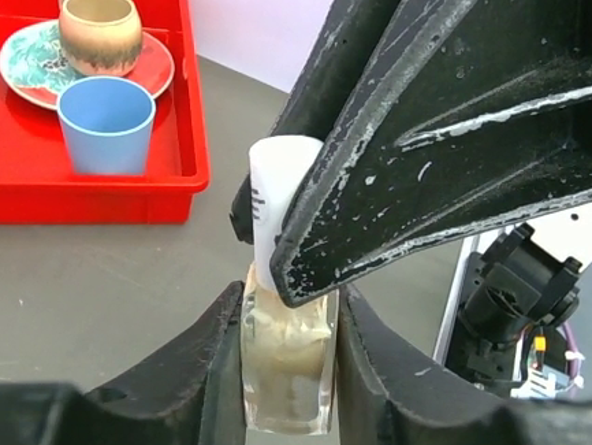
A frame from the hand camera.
Is the blue cup at (107, 111) the wrong answer to 'which is more to the left in this image, the blue cup at (107, 111) or the bottle at (289, 344)?'

no

If sunlight bounced off a mirror at the bottle at (289, 344) and landed on the blue cup at (107, 111), which way in the frame would the reflected light travel, right or left?

left

Scanning this photo from bottom to top, which do you reach first, the blue cup at (107, 111) or the bottle at (289, 344)?

the bottle

Would nudging the camera rightward bring the mug at (100, 25) closer to the middle of the view?

no

